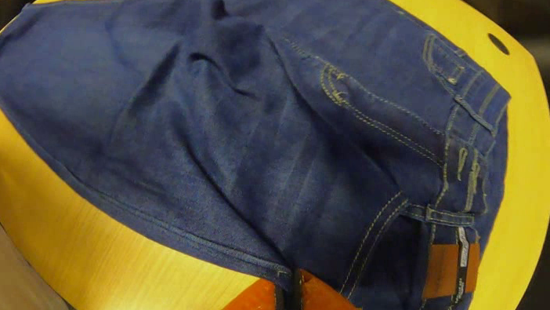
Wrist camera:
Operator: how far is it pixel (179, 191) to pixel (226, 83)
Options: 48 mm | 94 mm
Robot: 94 mm
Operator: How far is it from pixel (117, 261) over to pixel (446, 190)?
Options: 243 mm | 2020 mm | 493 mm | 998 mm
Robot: 243 mm
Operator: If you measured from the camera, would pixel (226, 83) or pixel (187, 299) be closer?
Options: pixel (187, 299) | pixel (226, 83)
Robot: pixel (187, 299)
